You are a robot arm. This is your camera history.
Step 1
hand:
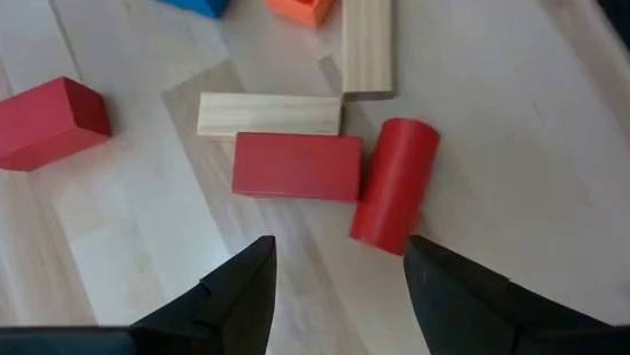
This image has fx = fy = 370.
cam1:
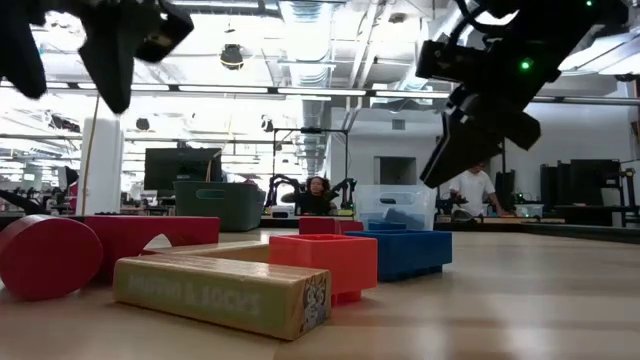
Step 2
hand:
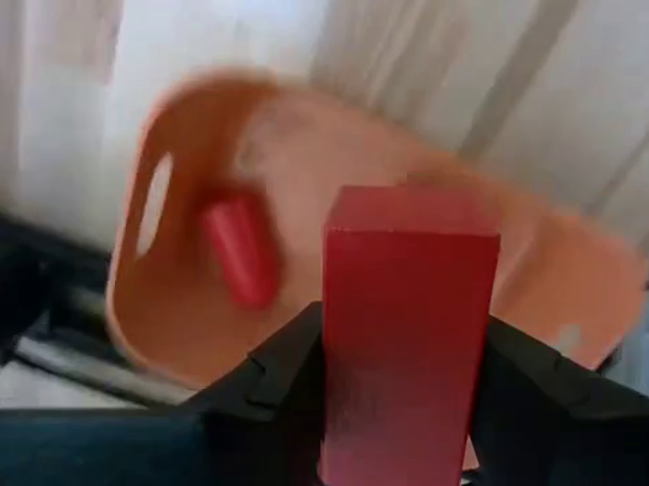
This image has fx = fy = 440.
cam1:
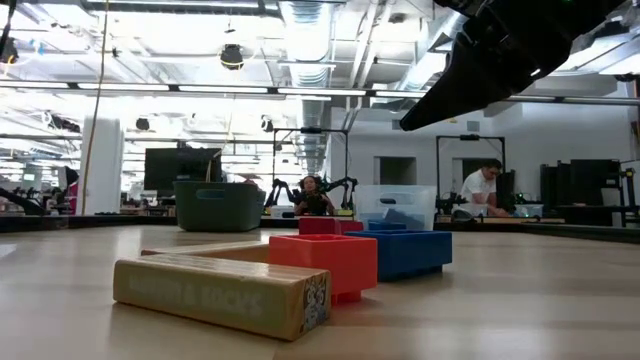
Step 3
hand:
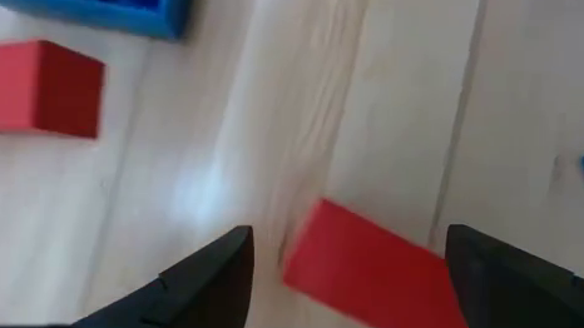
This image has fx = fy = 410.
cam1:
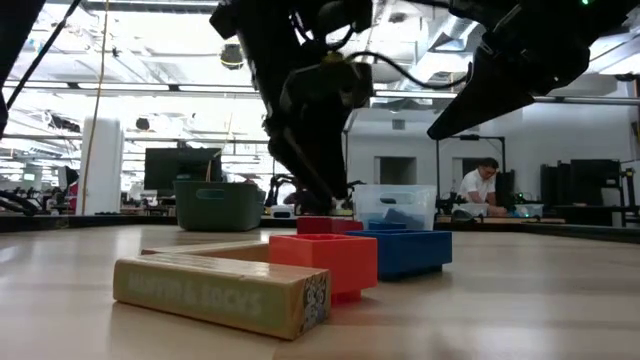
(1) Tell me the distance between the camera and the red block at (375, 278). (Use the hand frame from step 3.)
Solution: Its depth is about 0.122 meters.
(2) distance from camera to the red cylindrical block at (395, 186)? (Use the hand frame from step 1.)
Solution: Maybe 0.168 meters.
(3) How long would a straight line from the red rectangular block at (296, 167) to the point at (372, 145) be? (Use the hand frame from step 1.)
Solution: 0.050 meters
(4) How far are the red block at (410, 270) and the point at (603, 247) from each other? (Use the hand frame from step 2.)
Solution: I get 0.147 meters.
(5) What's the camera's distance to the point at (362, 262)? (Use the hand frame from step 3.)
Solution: About 0.122 meters from the camera.
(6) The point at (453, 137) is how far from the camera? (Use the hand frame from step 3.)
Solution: Around 0.155 meters.
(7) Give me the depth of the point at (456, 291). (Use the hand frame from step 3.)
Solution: 0.098 meters.
